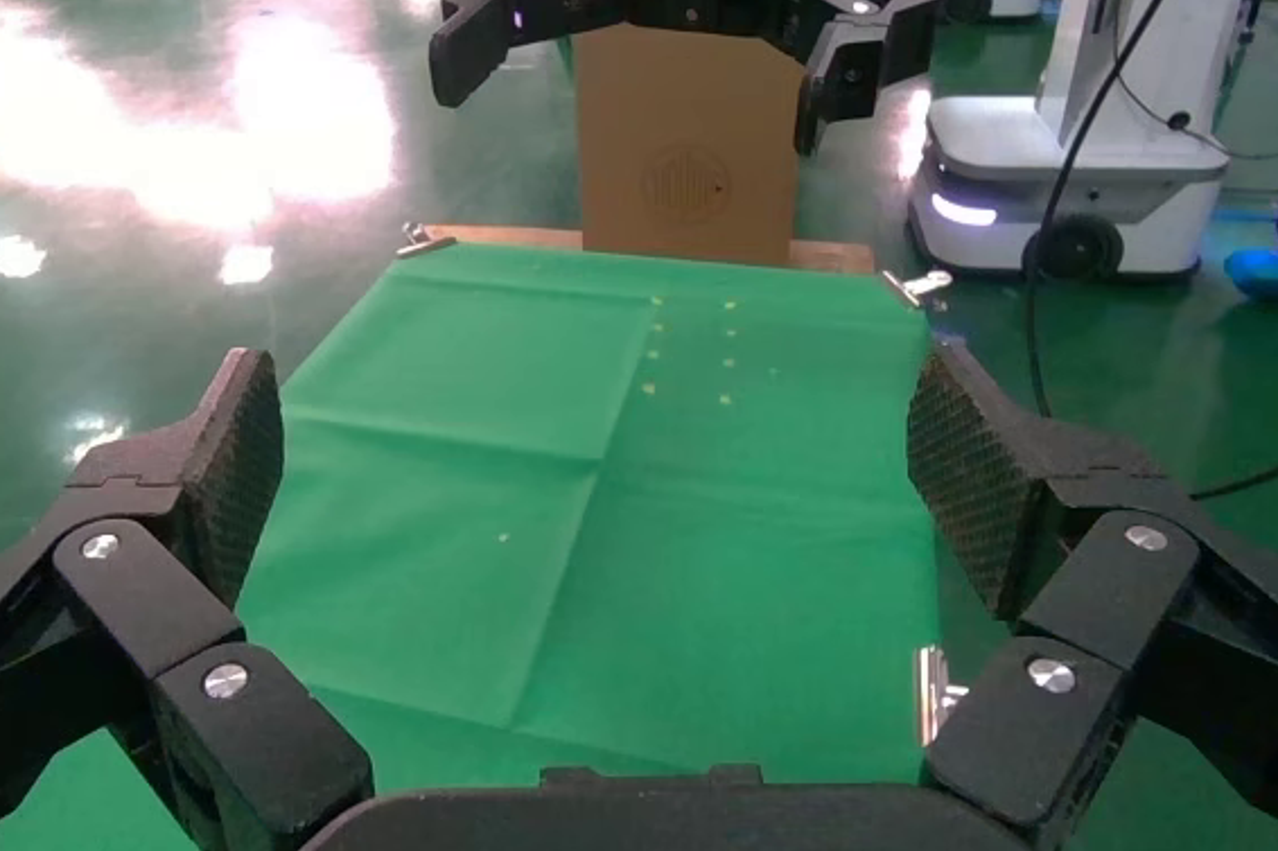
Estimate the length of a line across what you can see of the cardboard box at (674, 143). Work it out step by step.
Actual size ≈ 41.4 cm
Endpoints: (578, 136), (794, 152)
Apparent size = √((794 - 578)² + (152 - 136)²) = 217 px
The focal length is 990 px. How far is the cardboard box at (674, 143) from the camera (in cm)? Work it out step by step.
Depth = focal length × actual size / apparent size = 990 × 41.4 / 217 = 188.9 cm
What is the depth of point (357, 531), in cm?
79.0
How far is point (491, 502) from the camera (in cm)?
81.4
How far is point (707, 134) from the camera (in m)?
1.872
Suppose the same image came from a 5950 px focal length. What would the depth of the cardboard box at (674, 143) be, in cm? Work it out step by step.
Depth = focal length × actual size / apparent size = 5950 × 41.4 / 217 = 1135.2 cm
